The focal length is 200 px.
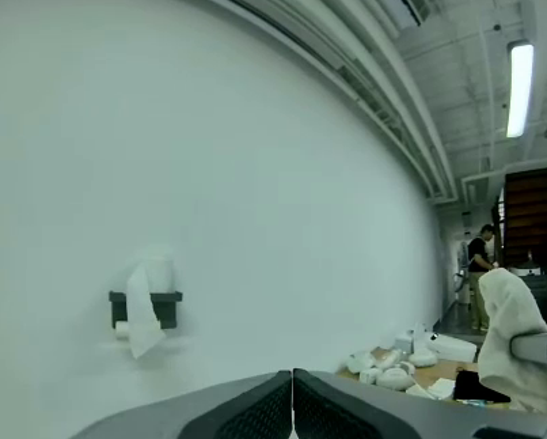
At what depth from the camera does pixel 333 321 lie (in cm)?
90.5

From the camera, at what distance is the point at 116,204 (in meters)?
0.478

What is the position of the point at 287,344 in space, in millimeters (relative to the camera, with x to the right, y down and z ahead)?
(51, 485, 701)

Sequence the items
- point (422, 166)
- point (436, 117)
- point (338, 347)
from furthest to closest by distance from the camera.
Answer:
point (422, 166), point (436, 117), point (338, 347)

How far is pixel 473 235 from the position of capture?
3.311 m

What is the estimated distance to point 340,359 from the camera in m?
0.881

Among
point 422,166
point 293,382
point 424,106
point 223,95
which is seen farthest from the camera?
point 422,166

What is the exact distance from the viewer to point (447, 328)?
2.520m

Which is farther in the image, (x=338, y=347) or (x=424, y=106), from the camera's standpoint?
(x=424, y=106)

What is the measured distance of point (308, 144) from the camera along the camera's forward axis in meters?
1.068

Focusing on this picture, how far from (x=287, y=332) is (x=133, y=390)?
1.839 feet

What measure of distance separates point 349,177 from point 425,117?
1102mm

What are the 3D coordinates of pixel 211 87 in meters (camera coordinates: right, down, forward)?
(-0.239, -0.519, 0.760)

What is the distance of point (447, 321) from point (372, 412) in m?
4.694

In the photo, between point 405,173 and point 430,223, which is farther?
point 430,223

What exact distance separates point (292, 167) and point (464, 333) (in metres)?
3.592

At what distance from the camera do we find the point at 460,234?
3.502m

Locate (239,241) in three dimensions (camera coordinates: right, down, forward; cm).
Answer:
(-11.4, 7.1, 68.6)

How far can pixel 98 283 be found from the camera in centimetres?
40.2

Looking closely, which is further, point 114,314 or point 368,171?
point 368,171

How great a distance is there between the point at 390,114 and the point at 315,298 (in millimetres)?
1806

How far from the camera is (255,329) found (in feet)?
2.094

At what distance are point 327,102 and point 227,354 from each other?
1532 mm
